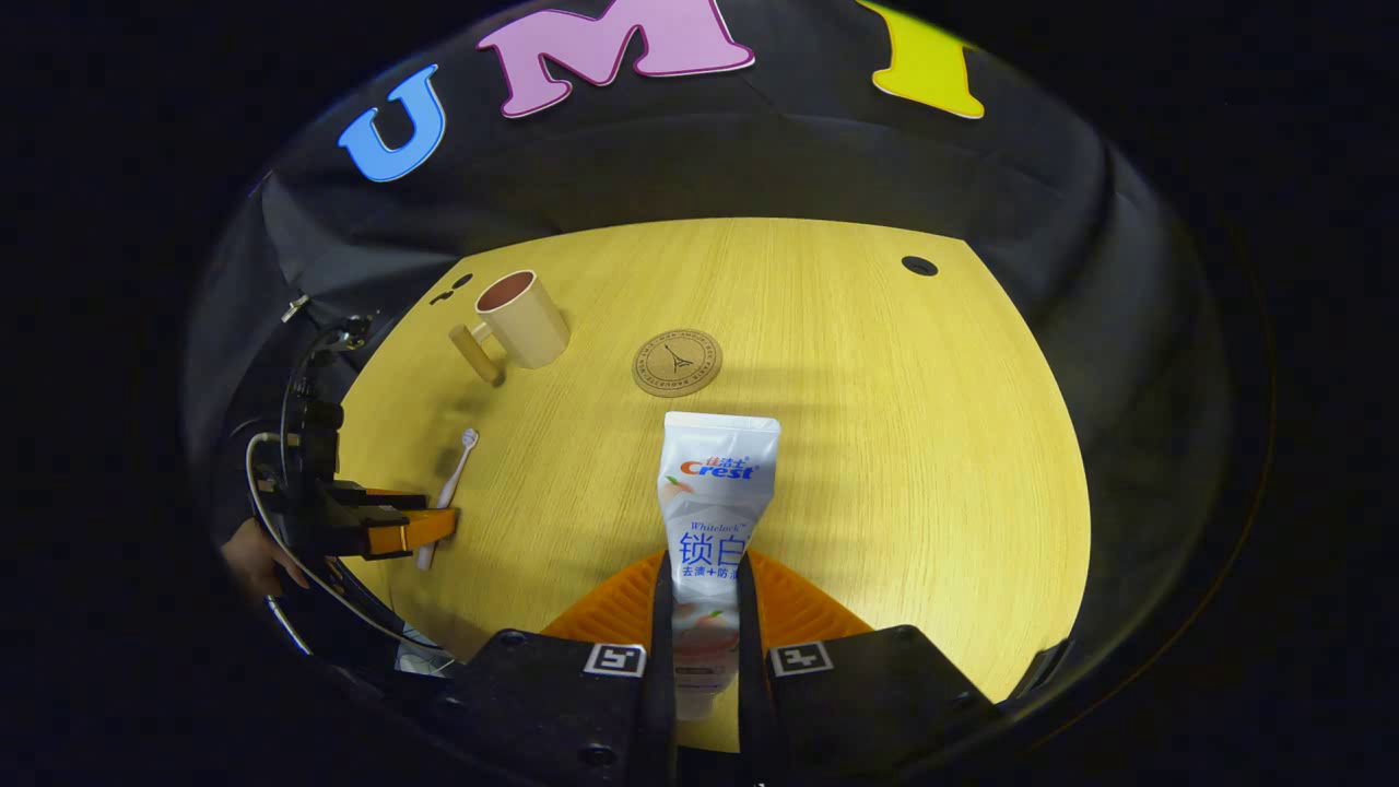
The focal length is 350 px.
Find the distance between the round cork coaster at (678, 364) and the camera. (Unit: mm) It's about 358mm away.
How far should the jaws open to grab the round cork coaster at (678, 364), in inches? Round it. roughly 4in
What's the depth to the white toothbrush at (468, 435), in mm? I'd estimate 333mm.
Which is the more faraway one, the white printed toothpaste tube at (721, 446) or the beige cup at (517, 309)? The beige cup is further.
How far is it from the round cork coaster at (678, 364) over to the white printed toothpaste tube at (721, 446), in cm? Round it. I get 24cm.
